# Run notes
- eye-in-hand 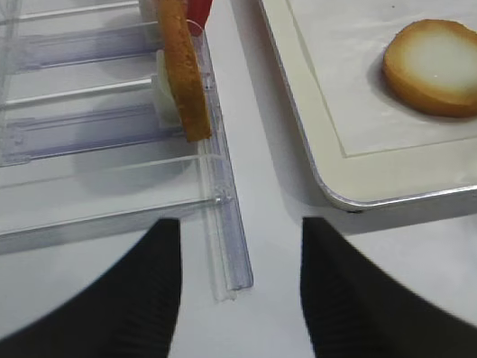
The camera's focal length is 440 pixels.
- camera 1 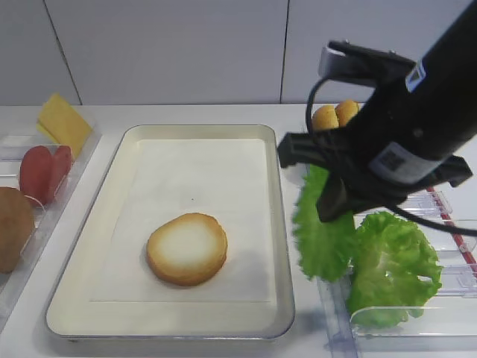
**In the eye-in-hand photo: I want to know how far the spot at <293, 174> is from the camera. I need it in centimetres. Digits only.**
36.1

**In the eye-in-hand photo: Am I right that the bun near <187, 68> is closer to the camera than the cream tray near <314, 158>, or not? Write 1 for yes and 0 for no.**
1

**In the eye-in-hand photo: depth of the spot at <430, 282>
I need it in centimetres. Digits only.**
31.3

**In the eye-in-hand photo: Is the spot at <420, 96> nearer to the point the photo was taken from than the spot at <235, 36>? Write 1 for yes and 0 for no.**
1

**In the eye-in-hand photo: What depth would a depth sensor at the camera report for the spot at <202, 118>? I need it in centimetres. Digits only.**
31.4

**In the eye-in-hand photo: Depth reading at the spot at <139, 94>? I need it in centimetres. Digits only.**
40.5

